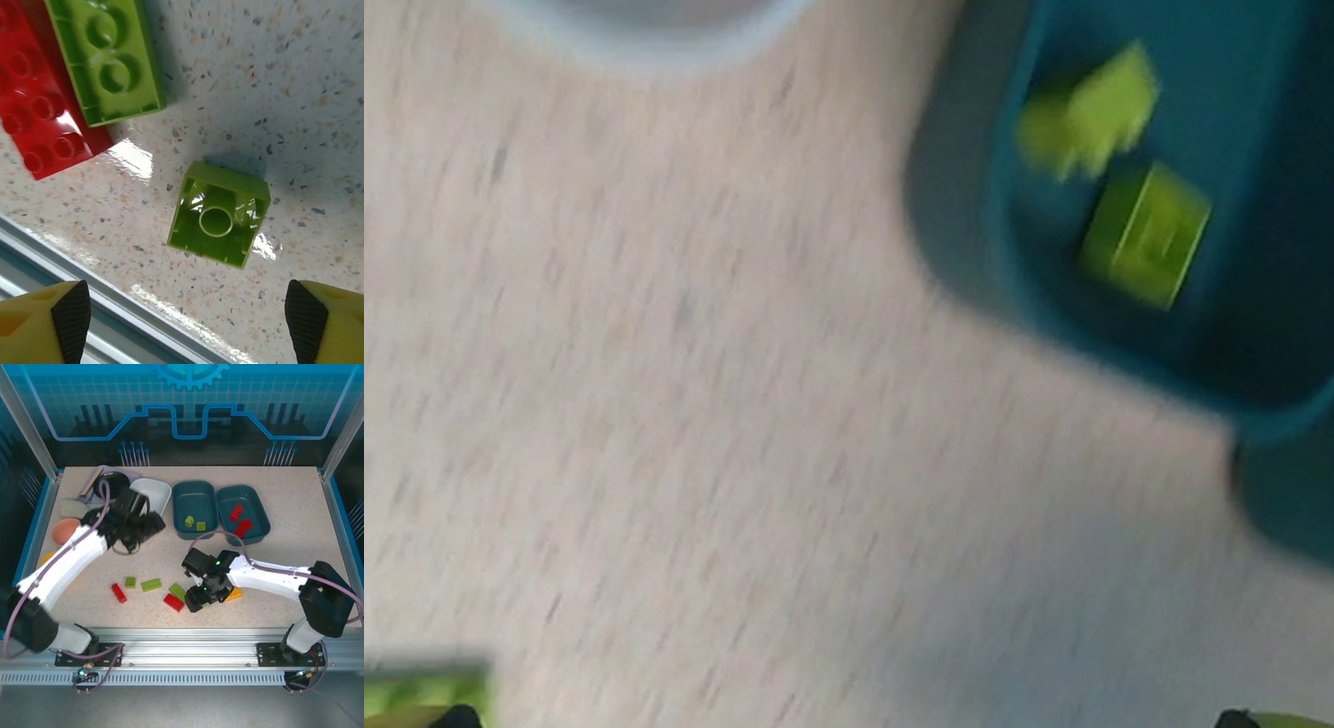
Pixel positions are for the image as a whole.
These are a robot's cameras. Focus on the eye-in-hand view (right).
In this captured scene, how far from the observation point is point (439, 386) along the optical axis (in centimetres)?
24.7

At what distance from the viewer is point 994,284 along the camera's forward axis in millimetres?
253

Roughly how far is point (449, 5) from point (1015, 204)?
18.1 cm

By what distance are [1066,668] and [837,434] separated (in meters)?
0.140

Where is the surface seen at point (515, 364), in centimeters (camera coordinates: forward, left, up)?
(25.5, 9.1, 0.0)

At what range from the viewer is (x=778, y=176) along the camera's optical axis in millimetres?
286

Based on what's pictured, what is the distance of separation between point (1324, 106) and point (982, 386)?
6.65 inches

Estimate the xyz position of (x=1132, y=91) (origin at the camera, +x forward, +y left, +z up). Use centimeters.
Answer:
(30.1, -8.9, 8.6)

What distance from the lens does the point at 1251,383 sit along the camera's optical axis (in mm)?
326

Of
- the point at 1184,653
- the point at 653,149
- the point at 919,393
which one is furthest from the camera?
the point at 1184,653

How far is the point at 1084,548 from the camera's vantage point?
0.355m

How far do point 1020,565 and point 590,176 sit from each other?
20.1 centimetres

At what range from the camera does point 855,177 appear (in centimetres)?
29.8

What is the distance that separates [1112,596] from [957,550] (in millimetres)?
78

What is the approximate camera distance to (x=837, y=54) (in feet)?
0.955

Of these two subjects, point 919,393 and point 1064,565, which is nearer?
point 919,393

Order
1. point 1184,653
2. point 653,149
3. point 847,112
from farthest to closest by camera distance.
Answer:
point 1184,653 → point 847,112 → point 653,149

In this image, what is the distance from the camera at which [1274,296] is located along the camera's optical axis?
34.3cm

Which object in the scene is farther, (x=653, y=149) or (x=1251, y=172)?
(x=1251, y=172)

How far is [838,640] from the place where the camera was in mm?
310

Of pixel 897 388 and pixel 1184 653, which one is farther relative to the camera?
pixel 1184 653

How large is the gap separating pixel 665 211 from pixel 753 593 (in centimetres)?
12.0

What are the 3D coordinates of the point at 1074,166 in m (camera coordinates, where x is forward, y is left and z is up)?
(0.331, -0.078, 0.068)
